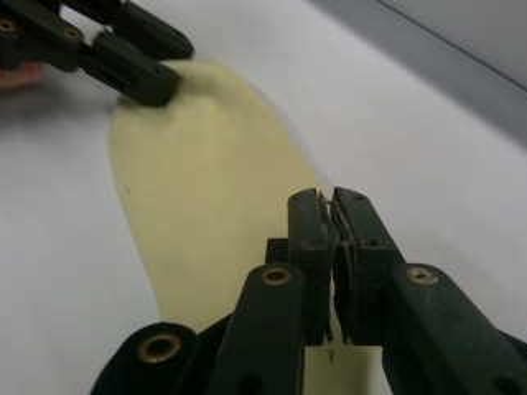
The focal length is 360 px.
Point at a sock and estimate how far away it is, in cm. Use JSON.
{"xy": [200, 180], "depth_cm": 16.3}
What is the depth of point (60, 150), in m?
0.18
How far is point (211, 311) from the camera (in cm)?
12.1
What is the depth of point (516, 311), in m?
0.12
